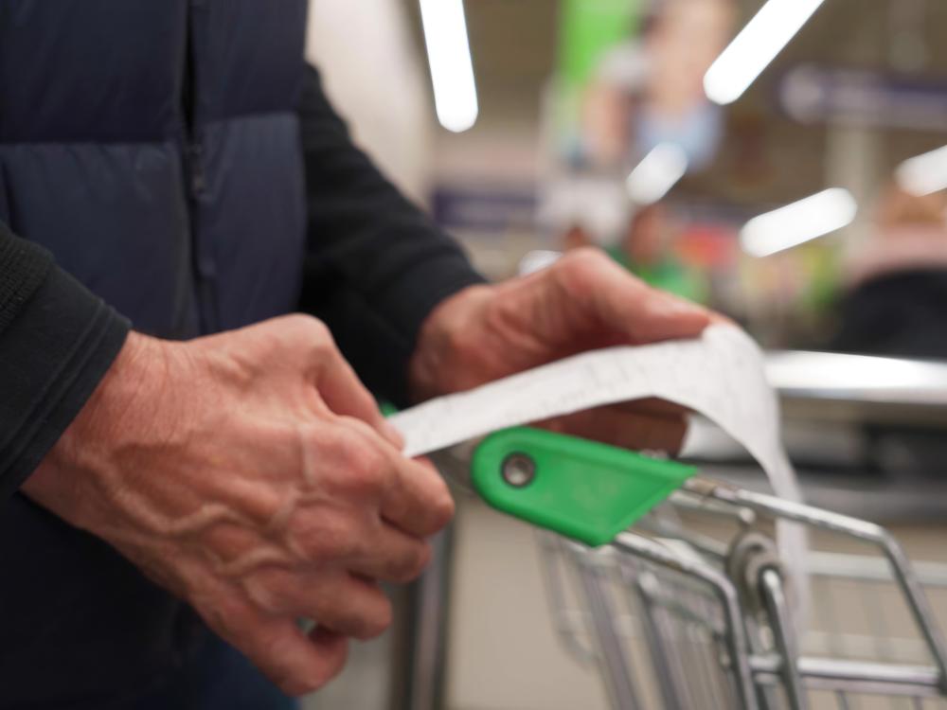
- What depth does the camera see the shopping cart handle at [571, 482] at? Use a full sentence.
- From where the picture was taken, the shopping cart handle at [571, 482] is about 678 mm away.
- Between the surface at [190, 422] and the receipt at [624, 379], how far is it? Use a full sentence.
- In the real scene, the receipt at [624, 379] and the surface at [190, 422] are separated by 203 mm, point to point.
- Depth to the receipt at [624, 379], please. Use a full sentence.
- From where the picture was taken, the receipt at [624, 379] is about 686 mm away.
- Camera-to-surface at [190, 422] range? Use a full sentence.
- The camera is separated from the surface at [190, 422] by 641 mm.
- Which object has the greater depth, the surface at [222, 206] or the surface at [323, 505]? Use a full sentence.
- Between the surface at [222, 206] and the surface at [323, 505], the greater distance from the camera belongs to the surface at [222, 206].
